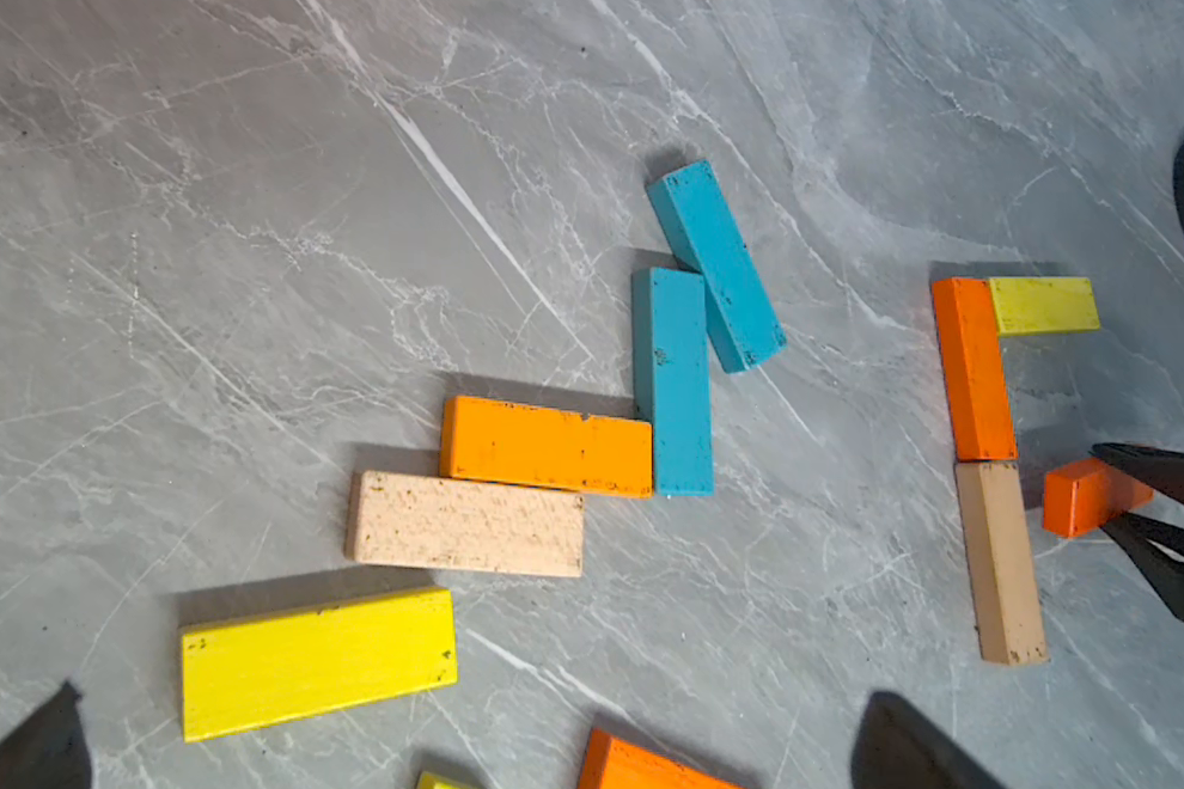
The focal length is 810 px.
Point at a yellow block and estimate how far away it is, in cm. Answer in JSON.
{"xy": [324, 659], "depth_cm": 25.7}
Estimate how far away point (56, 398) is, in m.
0.256
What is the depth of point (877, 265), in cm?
42.1
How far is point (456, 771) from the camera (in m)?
0.280
